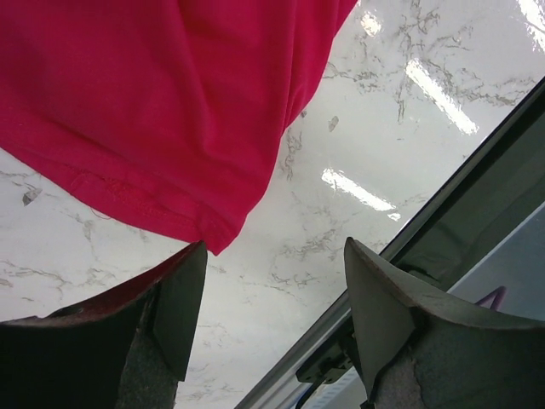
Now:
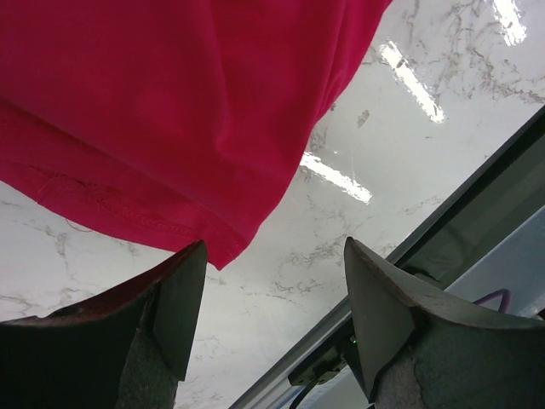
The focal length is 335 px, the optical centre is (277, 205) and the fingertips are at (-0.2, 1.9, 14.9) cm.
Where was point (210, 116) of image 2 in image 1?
[196, 123]
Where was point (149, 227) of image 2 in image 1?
[156, 216]
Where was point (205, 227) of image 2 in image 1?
[202, 217]
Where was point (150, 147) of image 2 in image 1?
[152, 149]
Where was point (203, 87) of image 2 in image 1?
[188, 100]
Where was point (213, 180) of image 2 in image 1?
[204, 176]
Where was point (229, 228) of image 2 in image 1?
[222, 218]
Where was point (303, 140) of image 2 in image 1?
[276, 142]
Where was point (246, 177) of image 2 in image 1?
[232, 174]
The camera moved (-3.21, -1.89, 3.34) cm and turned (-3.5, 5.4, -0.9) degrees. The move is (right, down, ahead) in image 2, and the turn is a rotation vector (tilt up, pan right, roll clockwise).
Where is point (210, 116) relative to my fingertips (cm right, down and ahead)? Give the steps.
In image 1: (196, 123)
Lens distortion: small
With the camera's turn undone = (196, 123) rotated by (3.5, -5.4, 0.9) degrees = (161, 97)
Shift in x = 161 - 210 = -49 px
Pixels from centre = 161 - 277 = -116 px
Depth = (focal length · move right - pixels from centre · move ahead) / shift = (335 · (-3.21) - (-116) · 3.34) / (-49) = (-1075.35 - (-387.44)) / (-49) = -687.91 / (-49) = 14.0 cm
Right of the camera = (x - centre x) · depth / focal length = (210 - 277) · 14.0 / 335 = -2.8 cm
Down from the camera = (y - centre y) · depth / focal length = (116 - 205) · 14.0 / 335 = -3.7 cm
From the fingertips = (right, down, depth) - fingertips = (-2.8, -3.7, 14.0) - (-0.2, 1.9, 14.9) = (-2.6, -5.6, -0.9) cm
Between the fingers? no
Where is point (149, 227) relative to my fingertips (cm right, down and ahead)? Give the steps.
In image 1: (156, 216)
Lens distortion: small
With the camera's turn undone = (156, 216) rotated by (3.5, -5.4, 0.9) degrees = (119, 193)
Shift in y = 193 - 227 = -34 px
Pixels from centre = 193 - 205 = -12 px
Depth = (focal length · move down - pixels from centre · move ahead) / shift = (335 · (-1.89) - (-12) · 3.34) / (-34) = (-633.15 - (-40.08)) / (-34) = -593.07 / (-34) = 17.4 cm
Right of the camera = (x - centre x) · depth / focal length = (149 - 277) · 17.4 / 335 = -6.6 cm
Down from the camera = (y - centre y) · depth / focal length = (227 - 205) · 17.4 / 335 = 1.1 cm
From the fingertips = (right, down, depth) - fingertips = (-6.6, 1.1, 17.4) - (-0.2, 1.9, 14.9) = (-6.4, -0.8, 2.5) cm
Between the fingers? no
